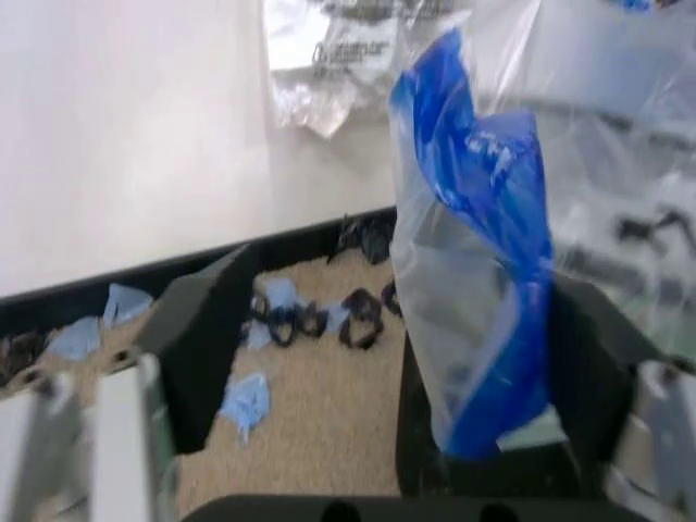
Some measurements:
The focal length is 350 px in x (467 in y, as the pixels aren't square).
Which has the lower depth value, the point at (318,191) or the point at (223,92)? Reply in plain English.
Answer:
The point at (223,92) sits closer.
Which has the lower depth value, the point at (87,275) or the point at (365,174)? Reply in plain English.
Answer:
The point at (87,275) sits closer.
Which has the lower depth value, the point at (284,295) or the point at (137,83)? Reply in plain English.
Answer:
The point at (137,83) sits closer.
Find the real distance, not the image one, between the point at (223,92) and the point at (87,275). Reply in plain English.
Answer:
That's roughly 25.6 cm.
